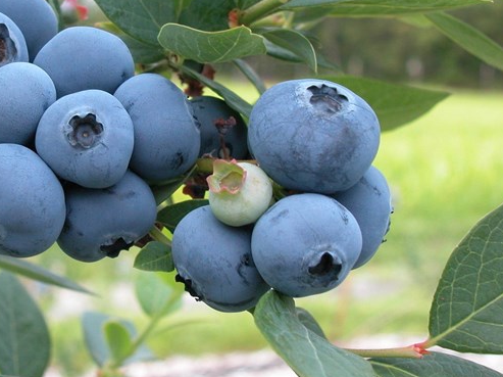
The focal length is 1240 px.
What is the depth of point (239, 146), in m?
0.17
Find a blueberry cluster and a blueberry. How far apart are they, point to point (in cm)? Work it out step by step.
Blueberry cluster: pixel (289, 201), depth ≈ 15.3 cm
Blueberry: pixel (313, 135), depth ≈ 15.3 cm
Gap across the image ≈ 0.9 cm
Depth gap = 15.3 - 15.3 = 0.0 cm
Distance = √(gap across the image² + depth gap²) = √(0.9² + 0.0²) = 0.9 cm
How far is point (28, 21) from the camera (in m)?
0.17
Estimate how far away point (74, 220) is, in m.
0.16
